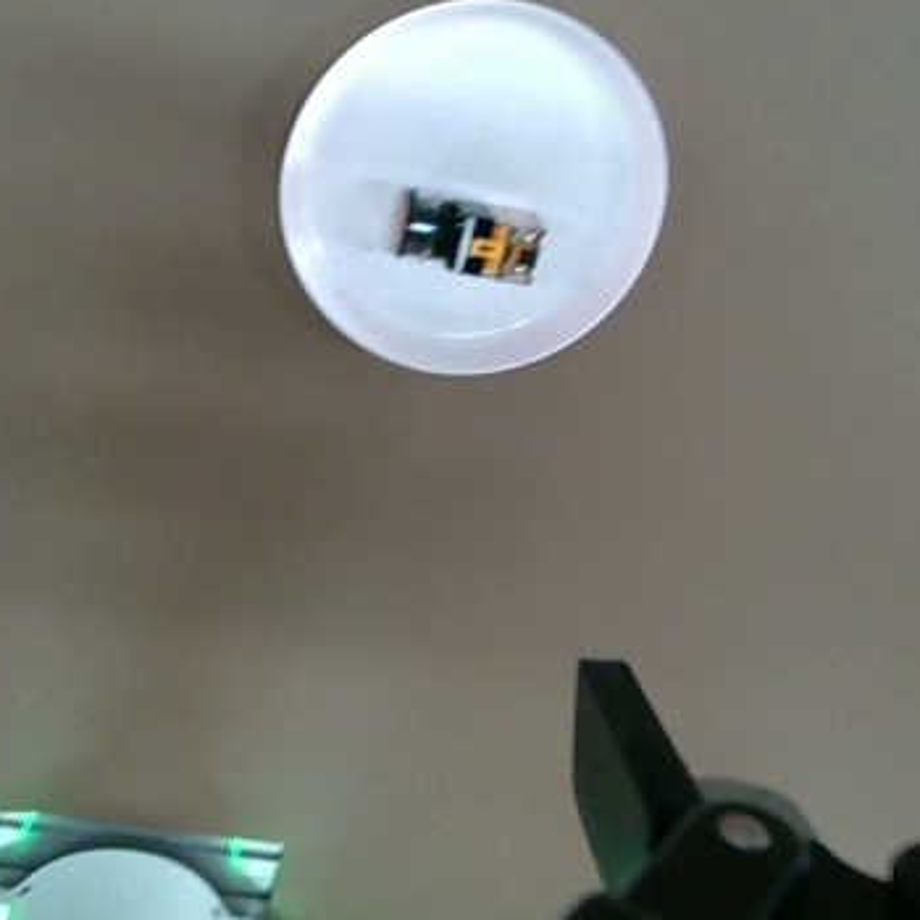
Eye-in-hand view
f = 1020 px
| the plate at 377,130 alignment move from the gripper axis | Right: 2.5 cm, up: 10.9 cm |
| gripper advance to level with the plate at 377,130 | 33.5 cm |
